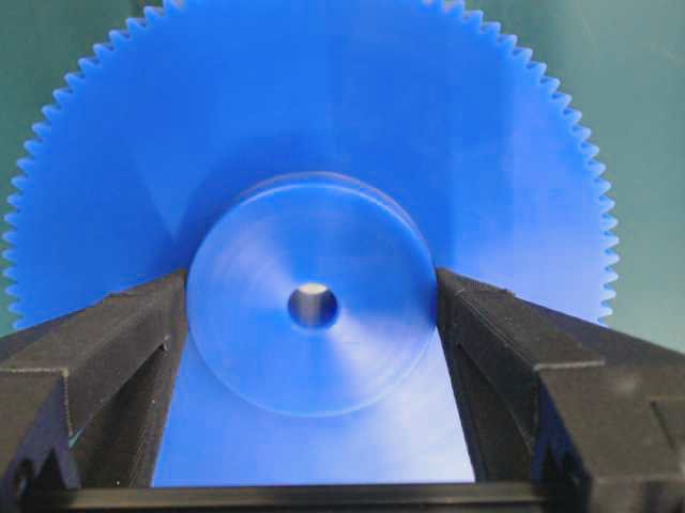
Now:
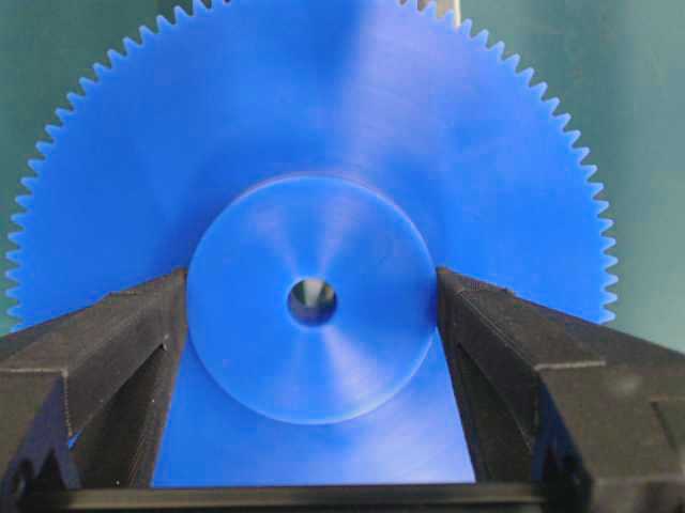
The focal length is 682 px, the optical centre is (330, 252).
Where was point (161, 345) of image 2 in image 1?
on the gripper
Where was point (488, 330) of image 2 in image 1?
on the gripper
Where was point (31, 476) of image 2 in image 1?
on the gripper
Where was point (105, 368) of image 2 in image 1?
on the gripper
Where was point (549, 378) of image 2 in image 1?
on the gripper
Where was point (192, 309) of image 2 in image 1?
moved
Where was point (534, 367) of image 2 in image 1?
on the gripper
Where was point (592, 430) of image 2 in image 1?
on the gripper
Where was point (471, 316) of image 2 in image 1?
on the gripper
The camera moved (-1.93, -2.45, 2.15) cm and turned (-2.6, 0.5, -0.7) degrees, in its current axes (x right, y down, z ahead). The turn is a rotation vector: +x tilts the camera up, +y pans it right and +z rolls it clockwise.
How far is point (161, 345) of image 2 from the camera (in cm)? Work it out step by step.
Same point in image 1: it moves with the camera, so can't triangulate
Depth by eye ≈ 14.2 cm
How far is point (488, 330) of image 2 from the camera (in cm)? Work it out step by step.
Same point in image 1: it moves with the camera, so can't triangulate
Depth by eye ≈ 12.0 cm
